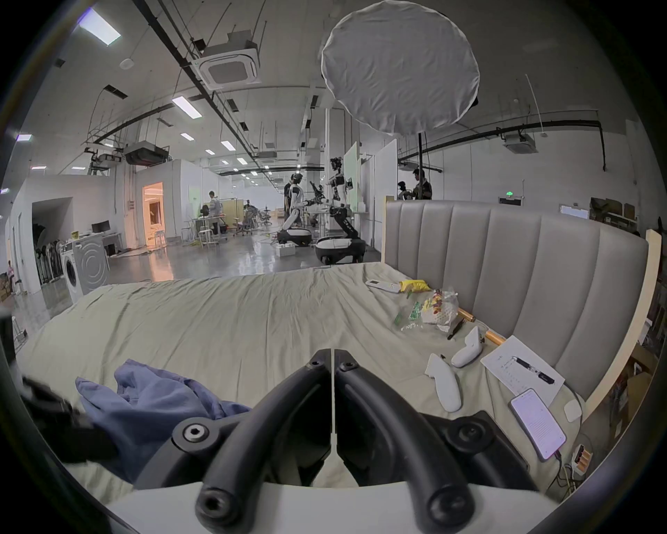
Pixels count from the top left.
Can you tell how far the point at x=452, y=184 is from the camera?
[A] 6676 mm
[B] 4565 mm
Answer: [A] 6676 mm
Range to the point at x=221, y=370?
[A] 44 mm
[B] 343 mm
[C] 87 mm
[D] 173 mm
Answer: [B] 343 mm
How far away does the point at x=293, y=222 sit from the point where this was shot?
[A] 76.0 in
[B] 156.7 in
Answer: [B] 156.7 in
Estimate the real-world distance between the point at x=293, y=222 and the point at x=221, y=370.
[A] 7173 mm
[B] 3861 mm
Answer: [B] 3861 mm
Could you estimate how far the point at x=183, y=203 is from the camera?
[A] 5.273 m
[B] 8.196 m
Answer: [A] 5.273 m
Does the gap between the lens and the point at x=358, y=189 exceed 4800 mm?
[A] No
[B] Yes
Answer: [A] No
